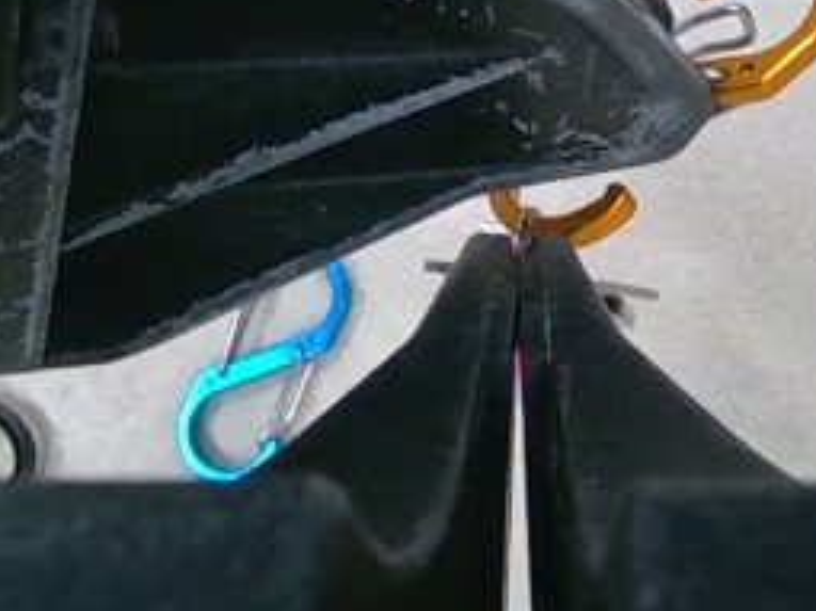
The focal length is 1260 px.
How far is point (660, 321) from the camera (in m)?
0.249
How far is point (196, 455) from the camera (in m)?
0.251
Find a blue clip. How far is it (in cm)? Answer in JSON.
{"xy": [302, 350], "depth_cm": 25.2}
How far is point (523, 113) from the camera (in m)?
0.132
